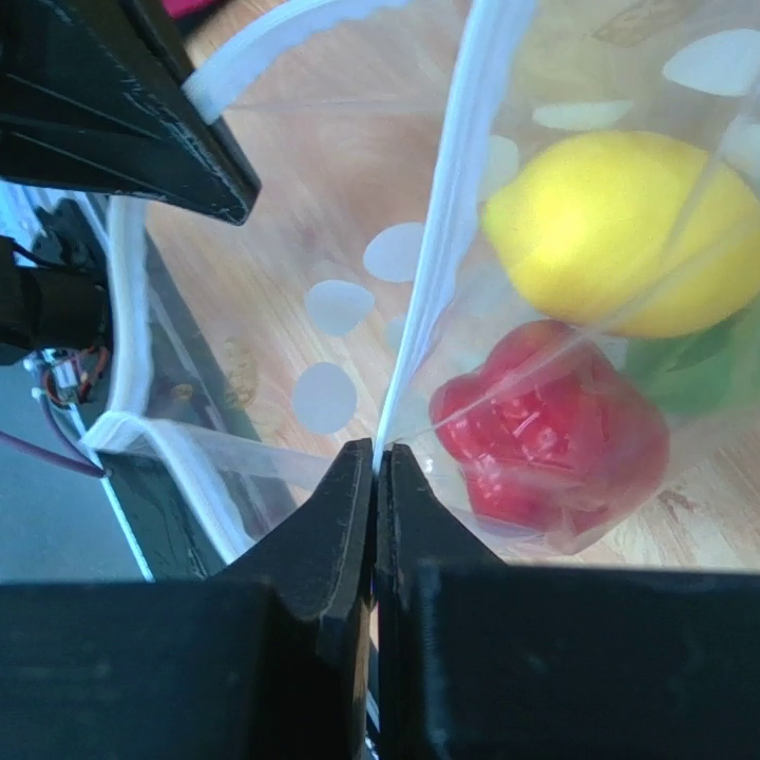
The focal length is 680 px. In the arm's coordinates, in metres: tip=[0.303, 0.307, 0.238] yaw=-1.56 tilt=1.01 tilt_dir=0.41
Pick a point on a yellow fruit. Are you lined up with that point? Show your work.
Yellow fruit: at (619, 246)
Spot straight below the gripper: (610, 414)
Gap right in the image ≈ 0.028 m
Gap up in the image ≈ 0.064 m
Image right, in the arm's axes = (cos(yaw), sin(yaw)) = (cos(-1.56), sin(-1.56)) = (0.011, -1.000)
Image up, in the arm's axes = (-sin(yaw), cos(yaw)) = (1.000, 0.011)
Move = gap right × image right + gap up × image up = 0.028 × (0.011, -1.000) + 0.064 × (1.000, 0.011) = (0.064, -0.027) m
New position = tip + move = (0.303, 0.307) + (0.064, -0.027) = (0.367, 0.280) m
Distance to move = √(0.064² + (-0.027)²) = 0.069 m
Lined up (within 0.02 m)? 0.069 ≥ 0.02, so no
